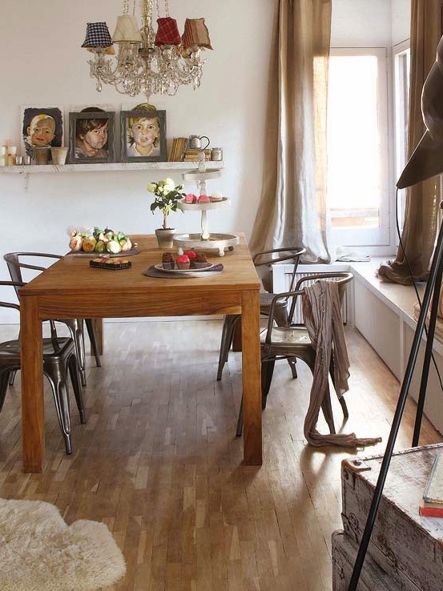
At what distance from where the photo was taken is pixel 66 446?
4.04m

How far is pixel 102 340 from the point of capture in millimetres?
6059

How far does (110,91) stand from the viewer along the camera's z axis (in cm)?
727

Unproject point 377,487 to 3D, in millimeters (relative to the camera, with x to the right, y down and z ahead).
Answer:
(383, 470, 2069)

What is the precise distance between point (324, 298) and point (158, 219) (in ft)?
11.8

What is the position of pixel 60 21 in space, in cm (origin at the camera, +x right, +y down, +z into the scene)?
(-133, -227, 720)

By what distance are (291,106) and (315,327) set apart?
352 centimetres

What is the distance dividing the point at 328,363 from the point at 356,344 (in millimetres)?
2162

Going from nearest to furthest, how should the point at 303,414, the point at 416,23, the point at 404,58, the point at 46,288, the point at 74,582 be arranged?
the point at 74,582, the point at 46,288, the point at 303,414, the point at 416,23, the point at 404,58

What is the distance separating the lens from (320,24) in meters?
7.14

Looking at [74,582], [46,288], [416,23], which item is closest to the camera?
[74,582]

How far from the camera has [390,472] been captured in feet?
7.64

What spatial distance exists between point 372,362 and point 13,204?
3518mm

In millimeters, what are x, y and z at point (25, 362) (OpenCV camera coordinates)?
(-875, 299, 3806)

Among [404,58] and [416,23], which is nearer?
[416,23]

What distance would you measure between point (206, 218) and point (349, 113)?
2.69 metres

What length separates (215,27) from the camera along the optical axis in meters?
7.24

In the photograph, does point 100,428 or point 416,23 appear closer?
point 100,428

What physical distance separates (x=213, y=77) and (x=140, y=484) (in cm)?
453

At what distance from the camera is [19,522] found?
3220 millimetres

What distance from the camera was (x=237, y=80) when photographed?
730cm

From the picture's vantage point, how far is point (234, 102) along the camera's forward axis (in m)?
7.33

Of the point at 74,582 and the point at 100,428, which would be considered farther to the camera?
the point at 100,428
